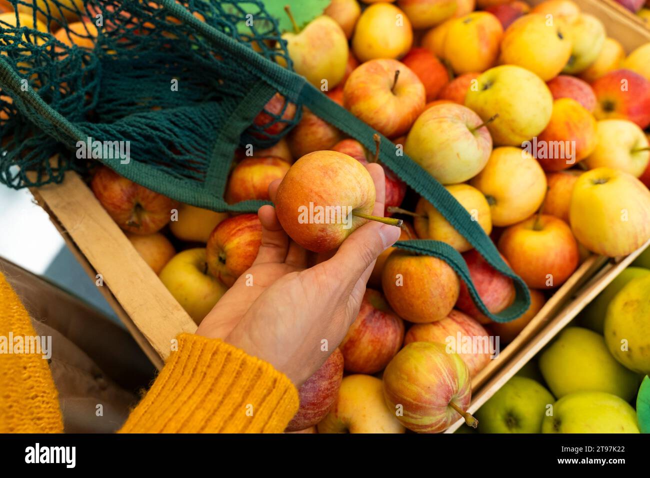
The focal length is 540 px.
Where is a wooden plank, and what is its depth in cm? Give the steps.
Position in the image: (116, 267)
Edge pixels: (56, 185), (169, 351)
Span in the image = √((169 − 56)² + (351 − 185)²) = 201 px
Physical span ≈ 16.1 cm
Depth = focal length × physical span / span in the image = 540 × 16.1 / 201 = 43.3 cm
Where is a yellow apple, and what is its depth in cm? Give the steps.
Position in the image: (361, 409)
Edge pixels: (329, 411), (394, 410)
Span in the image = √((394 − 329)² + (411 − 410)²) = 65 px
Physical span ≈ 5.2 cm
Depth = focal length × physical span / span in the image = 540 × 5.2 / 65 = 43.2 cm
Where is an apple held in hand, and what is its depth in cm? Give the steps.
Position in the image: (325, 200)
Edge pixels: (281, 224), (370, 175)
Span in the image = √((370 − 281)² + (224 − 175)²) = 102 px
Physical span ≈ 6.6 cm
Depth = focal length × physical span / span in the image = 540 × 6.6 / 102 = 34.9 cm
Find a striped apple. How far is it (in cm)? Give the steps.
Position in the image: (428, 387)
Edge pixels: (399, 352), (474, 427)
Span in the image = √((474 − 399)² + (427 − 352)²) = 106 px
Physical span ≈ 8.0 cm
Depth = focal length × physical span / span in the image = 540 × 8.0 / 106 = 40.8 cm
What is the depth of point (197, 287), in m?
0.452
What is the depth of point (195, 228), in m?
0.498
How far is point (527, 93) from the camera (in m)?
0.487
